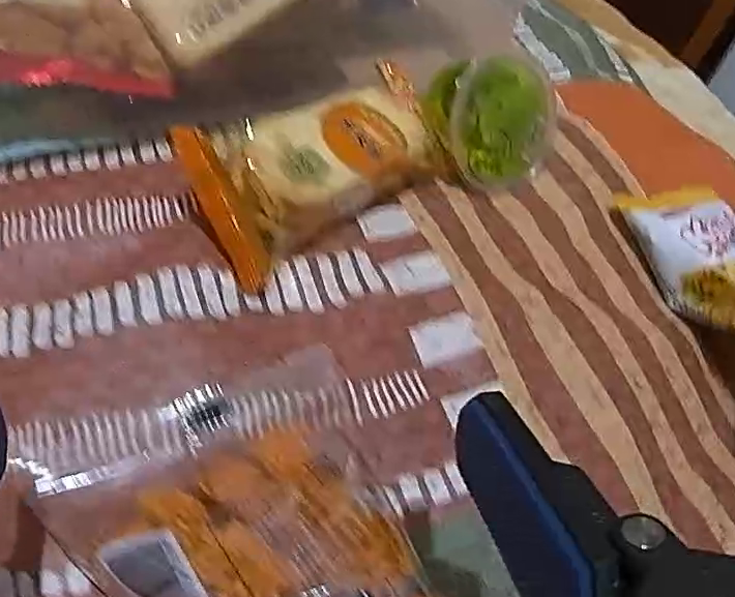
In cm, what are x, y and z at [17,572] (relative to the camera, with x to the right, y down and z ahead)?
(-8.0, 7.0, 12.7)

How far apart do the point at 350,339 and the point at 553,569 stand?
114 mm

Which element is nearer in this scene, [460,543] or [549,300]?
[460,543]

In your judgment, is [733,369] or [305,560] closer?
[305,560]

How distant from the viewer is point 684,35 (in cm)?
182.3

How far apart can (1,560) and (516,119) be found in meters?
0.23

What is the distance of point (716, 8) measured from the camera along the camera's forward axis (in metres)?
1.15

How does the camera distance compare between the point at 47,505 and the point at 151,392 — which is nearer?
the point at 47,505

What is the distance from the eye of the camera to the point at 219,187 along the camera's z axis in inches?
7.17

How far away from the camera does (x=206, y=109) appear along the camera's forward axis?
0.720 ft

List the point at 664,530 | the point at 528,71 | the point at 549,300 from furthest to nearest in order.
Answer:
the point at 528,71
the point at 549,300
the point at 664,530

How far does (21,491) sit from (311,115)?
0.478 feet

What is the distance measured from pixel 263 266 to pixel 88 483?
0.08 m

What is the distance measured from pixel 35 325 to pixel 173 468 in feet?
0.20

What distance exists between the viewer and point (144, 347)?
0.17 meters

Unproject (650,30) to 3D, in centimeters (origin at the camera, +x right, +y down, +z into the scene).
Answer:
(104.0, -88.6, 194.3)

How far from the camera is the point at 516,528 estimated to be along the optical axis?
3.66 inches

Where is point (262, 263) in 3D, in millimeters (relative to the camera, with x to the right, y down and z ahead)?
(-31, -10, 187)

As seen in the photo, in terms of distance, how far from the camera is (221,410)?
15.9 centimetres

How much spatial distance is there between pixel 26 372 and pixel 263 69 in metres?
0.13

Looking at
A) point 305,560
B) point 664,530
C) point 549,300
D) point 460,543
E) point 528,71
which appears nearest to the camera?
point 664,530

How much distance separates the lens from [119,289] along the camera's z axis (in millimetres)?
175

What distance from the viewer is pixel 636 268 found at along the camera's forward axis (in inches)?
9.58
